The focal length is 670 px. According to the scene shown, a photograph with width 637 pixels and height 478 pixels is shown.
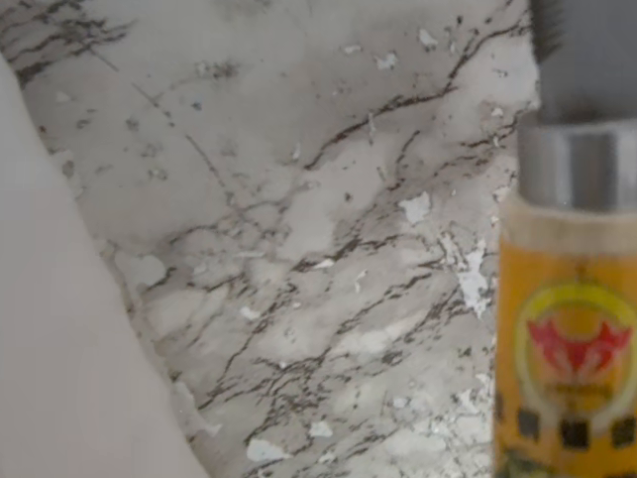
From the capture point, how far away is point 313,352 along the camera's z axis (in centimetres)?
17.0

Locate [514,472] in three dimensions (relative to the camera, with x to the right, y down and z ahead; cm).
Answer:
(1.9, 2.1, 6.3)

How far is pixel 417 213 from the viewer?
156 millimetres

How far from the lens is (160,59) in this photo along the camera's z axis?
0.530 feet

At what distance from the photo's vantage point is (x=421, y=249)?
0.518 ft

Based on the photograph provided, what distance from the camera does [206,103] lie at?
16.1cm

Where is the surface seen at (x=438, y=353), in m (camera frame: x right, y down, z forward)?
(0.029, 0.026, 0.163)

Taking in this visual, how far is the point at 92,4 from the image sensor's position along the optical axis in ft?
0.53

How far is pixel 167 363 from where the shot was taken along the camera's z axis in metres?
0.18

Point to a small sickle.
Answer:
(582, 379)

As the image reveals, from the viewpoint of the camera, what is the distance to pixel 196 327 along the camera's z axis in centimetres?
17.4
